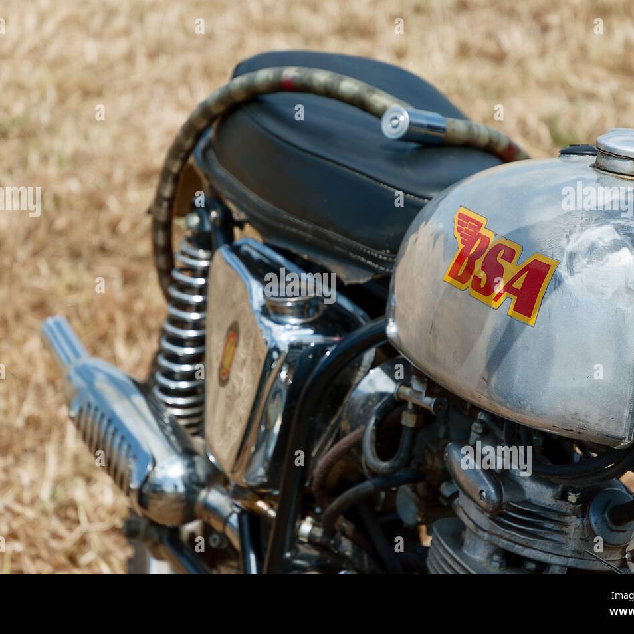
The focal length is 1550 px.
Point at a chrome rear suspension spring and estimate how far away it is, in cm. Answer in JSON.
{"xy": [184, 336], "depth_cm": 198.5}
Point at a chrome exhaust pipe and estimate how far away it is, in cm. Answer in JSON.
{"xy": [137, 440], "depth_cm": 185.1}
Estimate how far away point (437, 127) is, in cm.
167.0
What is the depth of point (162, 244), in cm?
210.8
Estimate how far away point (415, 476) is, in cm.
155.0
